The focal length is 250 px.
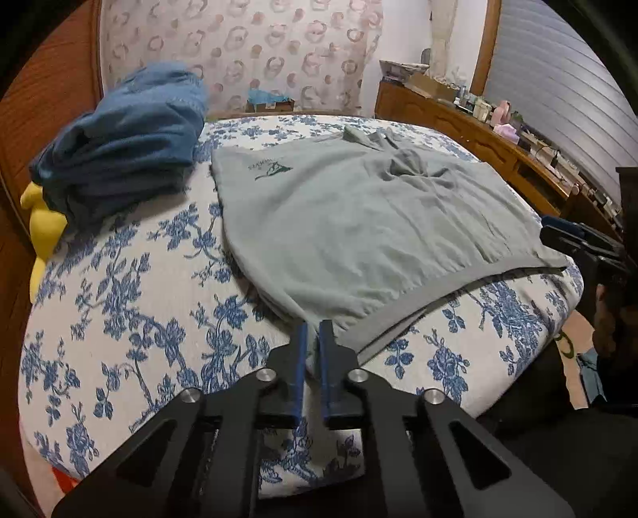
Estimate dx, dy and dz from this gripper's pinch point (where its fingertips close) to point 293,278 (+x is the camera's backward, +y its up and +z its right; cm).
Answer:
(-2.6, 2.9, -1.2)

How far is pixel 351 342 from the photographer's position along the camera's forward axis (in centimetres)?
12.5

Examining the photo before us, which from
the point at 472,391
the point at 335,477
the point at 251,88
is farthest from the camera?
the point at 251,88

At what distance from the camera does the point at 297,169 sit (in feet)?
0.760

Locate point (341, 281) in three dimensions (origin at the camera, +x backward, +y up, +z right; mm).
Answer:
(-158, -8, 19)

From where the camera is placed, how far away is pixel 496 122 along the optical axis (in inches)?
41.87

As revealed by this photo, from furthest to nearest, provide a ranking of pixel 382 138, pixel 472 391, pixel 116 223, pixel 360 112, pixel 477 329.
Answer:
pixel 360 112 > pixel 382 138 > pixel 116 223 > pixel 477 329 > pixel 472 391

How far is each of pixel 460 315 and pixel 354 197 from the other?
13.7 cm

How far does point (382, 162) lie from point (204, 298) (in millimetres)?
237

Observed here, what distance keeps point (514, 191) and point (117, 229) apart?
592 millimetres

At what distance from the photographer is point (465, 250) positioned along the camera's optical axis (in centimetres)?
18.8

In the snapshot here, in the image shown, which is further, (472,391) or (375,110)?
(375,110)

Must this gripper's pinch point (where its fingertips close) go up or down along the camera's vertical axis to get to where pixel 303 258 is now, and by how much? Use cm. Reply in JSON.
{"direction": "up", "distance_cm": 4.3}

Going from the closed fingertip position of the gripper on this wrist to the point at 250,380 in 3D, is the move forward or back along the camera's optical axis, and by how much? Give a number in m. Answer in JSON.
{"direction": "back", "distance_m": 0.057}

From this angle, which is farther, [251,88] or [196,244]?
[251,88]

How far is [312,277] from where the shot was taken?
0.159m

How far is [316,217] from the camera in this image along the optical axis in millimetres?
195

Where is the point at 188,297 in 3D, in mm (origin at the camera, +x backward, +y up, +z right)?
(-141, -17, -78)

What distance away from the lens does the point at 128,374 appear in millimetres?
102

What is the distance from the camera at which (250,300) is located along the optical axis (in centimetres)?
14.6

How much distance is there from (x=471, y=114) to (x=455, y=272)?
192.2cm

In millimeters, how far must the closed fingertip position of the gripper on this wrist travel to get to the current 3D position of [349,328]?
21

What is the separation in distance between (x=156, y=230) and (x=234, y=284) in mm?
94

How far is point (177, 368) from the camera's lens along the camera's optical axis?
0.112 m

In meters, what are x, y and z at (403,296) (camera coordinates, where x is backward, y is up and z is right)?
(-0.149, -0.017, 0.058)

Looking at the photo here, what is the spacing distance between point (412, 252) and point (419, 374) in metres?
0.092

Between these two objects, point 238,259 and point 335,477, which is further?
point 238,259
